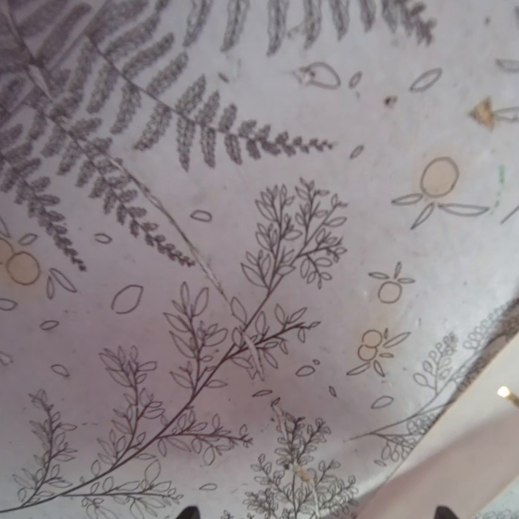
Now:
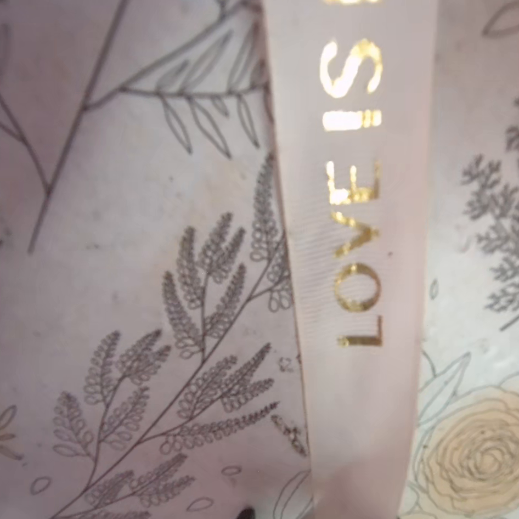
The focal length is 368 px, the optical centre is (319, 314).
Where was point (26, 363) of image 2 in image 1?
[442, 302]
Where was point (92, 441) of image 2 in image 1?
[446, 379]
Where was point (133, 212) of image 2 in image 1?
out of view
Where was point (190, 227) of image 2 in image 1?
out of view
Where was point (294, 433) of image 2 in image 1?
out of view
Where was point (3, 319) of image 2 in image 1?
[450, 264]
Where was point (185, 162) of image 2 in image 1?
out of view
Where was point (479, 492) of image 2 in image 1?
out of view
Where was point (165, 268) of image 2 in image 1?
out of view
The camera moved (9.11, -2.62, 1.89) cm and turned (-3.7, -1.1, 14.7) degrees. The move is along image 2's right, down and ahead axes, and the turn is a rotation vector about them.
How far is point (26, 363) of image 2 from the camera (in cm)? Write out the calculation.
Match in image 1: (442, 302)
Lens distortion: small
Corrected for the turn = (442, 302) rotated by (3.7, 1.1, -14.7) degrees = (440, 246)
Parallax in x = 440 − 26 = 414 px
Pixels from centre = 440 − 319 = 121 px
Depth = (focal length × move right − pixels from centre × move ahead) ÷ parallax = (368 × 9.11 − 121 × 1.89) ÷ 414 = (3352.48 − 228.69) ÷ 414 = 3123.79 ÷ 414 = 7.5 cm
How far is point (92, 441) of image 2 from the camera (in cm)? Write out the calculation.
Match in image 1: (446, 379)
Lens distortion: small, but non-square pixels can throw off triangulation
Depth ≈ 8.3 cm
